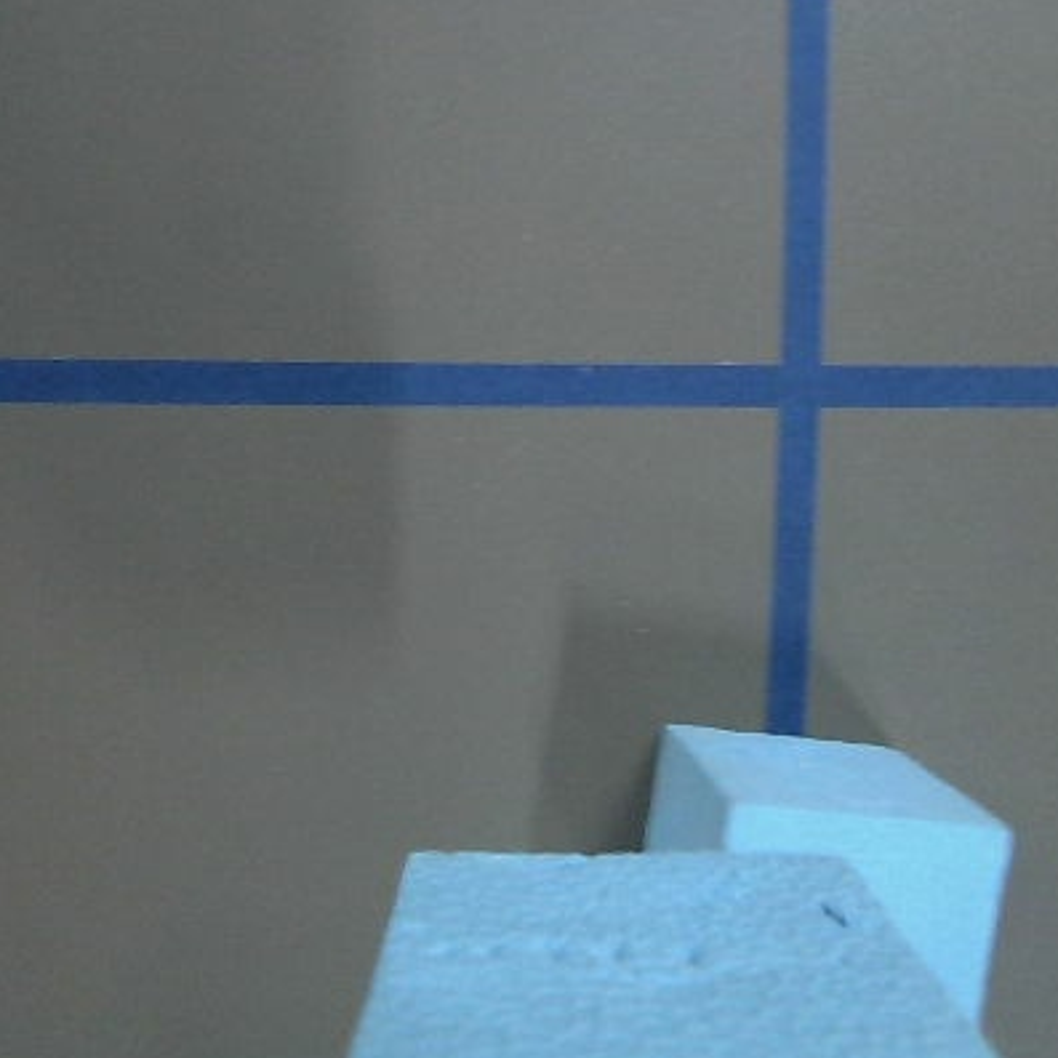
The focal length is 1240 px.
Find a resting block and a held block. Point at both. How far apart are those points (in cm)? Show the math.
Resting block: pixel (838, 835), depth ~ 23.8 cm
Held block: pixel (664, 1000), depth ~ 11.7 cm
Difference across the image ~ 4.9 cm
Depth difference = 23.8 - 11.7 = 12.1 cm
Total distance = sqrt(difference across the image**2 + depth difference**2) = sqrt(4.9**2 + 12.1**2) = 13.1 cm
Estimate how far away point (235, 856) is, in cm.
29.2
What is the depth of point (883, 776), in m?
0.273
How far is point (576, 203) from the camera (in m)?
0.286
